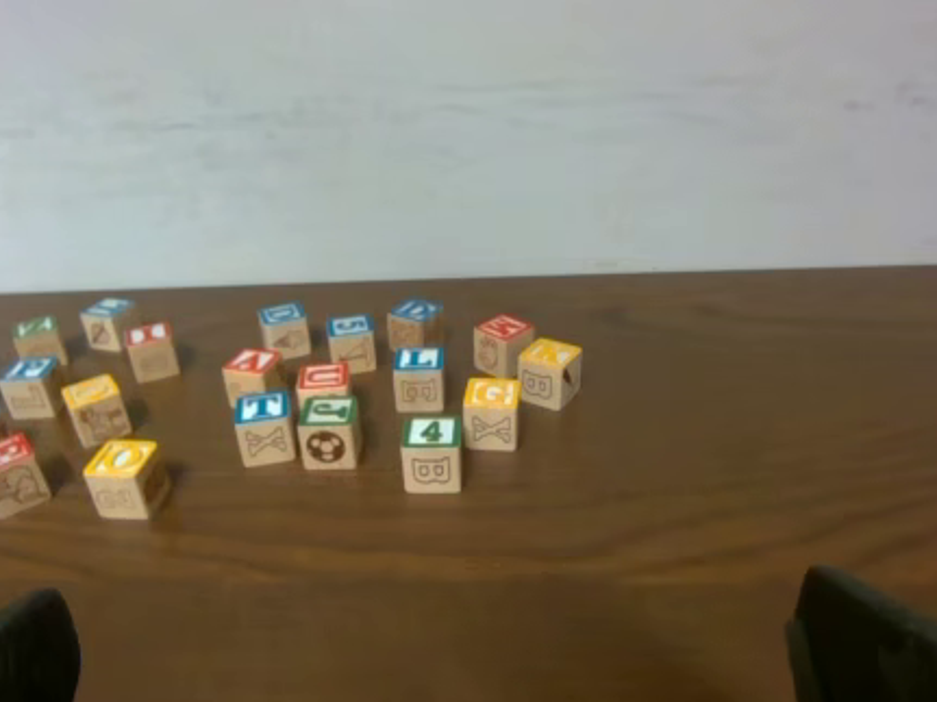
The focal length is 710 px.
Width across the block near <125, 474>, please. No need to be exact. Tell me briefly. Close to 4 centimeters.
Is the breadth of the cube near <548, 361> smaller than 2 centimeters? no
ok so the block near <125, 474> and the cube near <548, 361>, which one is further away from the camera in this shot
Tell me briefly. That would be the cube.
